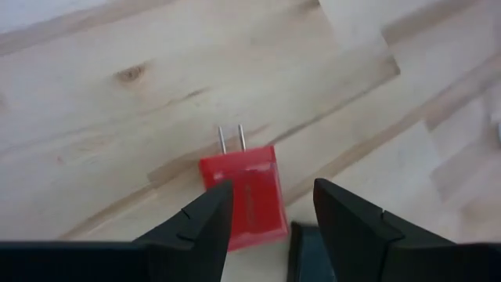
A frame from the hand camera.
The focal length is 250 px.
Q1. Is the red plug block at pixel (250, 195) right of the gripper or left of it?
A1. The answer is left.

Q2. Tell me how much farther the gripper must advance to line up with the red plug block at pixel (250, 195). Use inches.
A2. 1.3 in forward.

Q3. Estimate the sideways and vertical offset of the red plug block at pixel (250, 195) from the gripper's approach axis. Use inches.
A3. It's 0.4 in left and 0.9 in down in the gripper's frame.

